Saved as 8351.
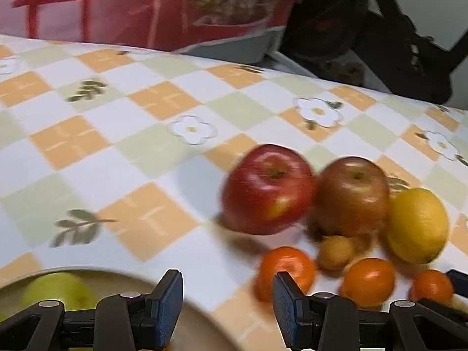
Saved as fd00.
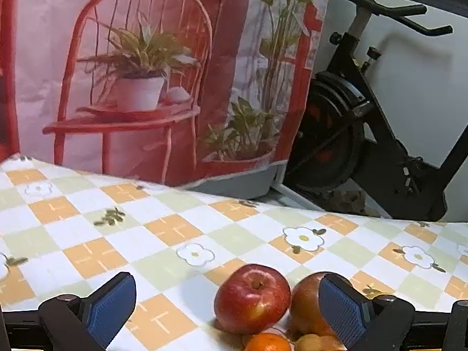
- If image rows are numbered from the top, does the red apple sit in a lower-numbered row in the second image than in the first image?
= no
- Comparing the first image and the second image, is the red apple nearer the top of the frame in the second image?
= no
